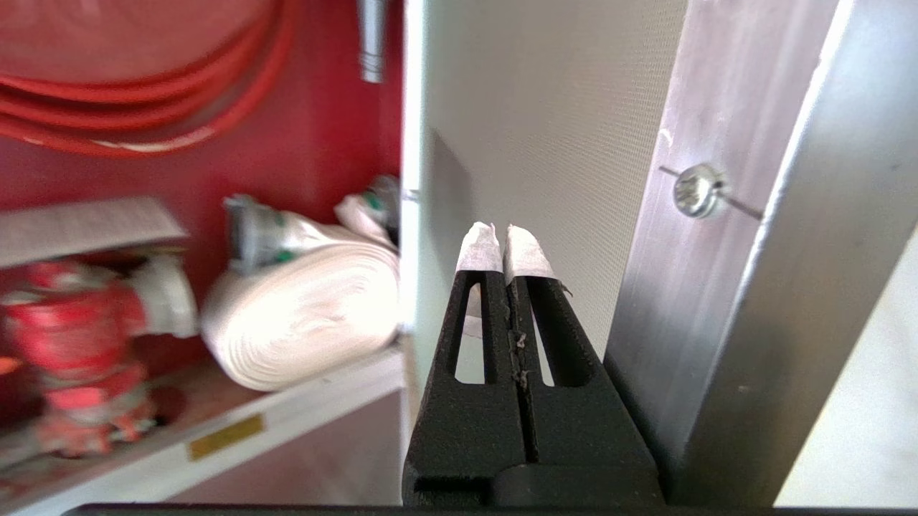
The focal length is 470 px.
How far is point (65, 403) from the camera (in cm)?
51.9
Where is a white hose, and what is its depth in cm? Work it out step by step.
Position in the image: (295, 317)
Opposite edges: (234, 380), (371, 242)
Span in pixels = sqrt((371 - 234)^2 + (380 - 242)^2) = 194 px
Actual span ≈ 26.5 cm
Depth = focal length * actual span / span in pixels = 470 * 26.5 / 194 = 64.2 cm
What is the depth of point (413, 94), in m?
0.618
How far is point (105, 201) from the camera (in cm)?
54.7
